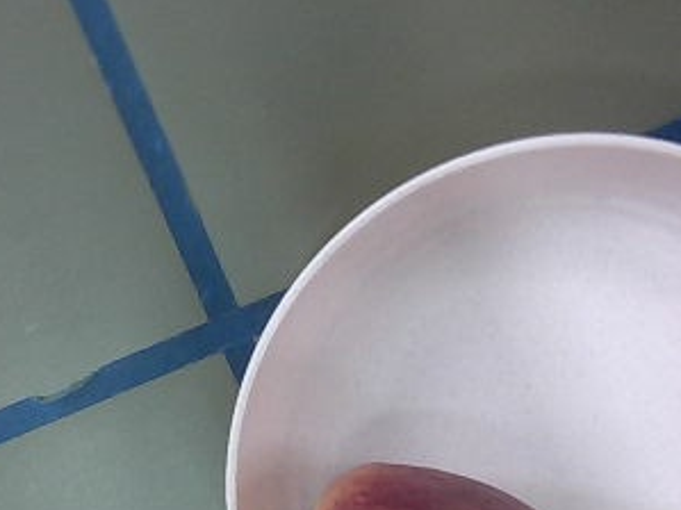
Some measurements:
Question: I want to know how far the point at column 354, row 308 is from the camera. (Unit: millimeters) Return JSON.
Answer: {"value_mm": 306}

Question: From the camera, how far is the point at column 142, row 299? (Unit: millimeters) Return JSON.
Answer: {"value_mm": 318}

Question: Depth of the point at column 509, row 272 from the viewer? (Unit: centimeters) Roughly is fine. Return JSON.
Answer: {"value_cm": 31}

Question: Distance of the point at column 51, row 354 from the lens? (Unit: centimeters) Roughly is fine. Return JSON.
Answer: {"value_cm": 32}

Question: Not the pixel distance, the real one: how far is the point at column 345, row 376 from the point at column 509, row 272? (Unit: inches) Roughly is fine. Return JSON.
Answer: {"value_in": 2}

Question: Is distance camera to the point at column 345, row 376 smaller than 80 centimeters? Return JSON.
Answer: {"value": true}

